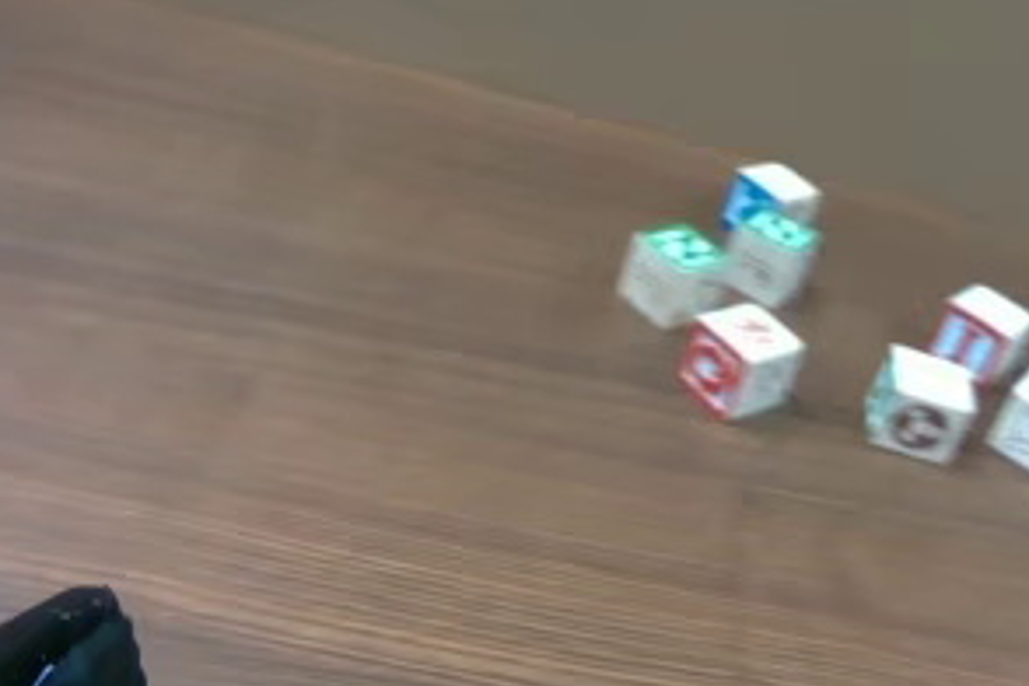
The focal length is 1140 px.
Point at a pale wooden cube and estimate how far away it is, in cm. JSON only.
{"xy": [743, 351], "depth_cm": 41.2}
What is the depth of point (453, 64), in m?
0.61
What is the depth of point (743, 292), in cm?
50.3
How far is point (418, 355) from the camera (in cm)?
40.1
